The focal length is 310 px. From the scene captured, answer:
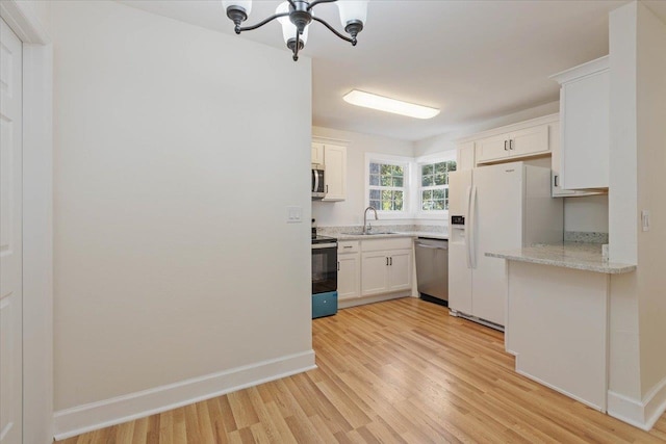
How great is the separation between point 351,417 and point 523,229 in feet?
7.64

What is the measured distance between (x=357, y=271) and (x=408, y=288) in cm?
94

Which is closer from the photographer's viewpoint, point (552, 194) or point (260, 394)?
point (260, 394)

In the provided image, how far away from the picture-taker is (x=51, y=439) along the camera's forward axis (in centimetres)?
164

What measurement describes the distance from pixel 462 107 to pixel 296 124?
218 cm

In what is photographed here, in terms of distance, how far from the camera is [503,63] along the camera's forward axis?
252 cm

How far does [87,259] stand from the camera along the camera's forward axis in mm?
1757

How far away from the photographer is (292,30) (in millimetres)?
1541

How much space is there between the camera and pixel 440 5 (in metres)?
1.83

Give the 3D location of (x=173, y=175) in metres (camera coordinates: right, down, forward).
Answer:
(-1.01, -0.29, 1.97)

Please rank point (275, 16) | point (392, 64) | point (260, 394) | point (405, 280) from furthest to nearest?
point (405, 280) → point (392, 64) → point (260, 394) → point (275, 16)

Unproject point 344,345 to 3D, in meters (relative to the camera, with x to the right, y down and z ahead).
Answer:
(0.11, 1.13, 2.85)

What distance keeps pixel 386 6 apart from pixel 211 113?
49.9 inches

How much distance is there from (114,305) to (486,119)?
4.25 metres

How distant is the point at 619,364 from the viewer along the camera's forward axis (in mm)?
1841

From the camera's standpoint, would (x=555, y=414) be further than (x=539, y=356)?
No

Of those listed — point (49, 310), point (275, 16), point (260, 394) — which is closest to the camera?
point (275, 16)

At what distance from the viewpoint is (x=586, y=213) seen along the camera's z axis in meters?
3.14

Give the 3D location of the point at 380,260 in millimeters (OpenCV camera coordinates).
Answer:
(634, 516, 4188)

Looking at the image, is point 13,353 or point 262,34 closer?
point 13,353

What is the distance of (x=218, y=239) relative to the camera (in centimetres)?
210

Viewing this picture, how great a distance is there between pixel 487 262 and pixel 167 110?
3.21 meters

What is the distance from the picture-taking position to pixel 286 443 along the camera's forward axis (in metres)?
1.63
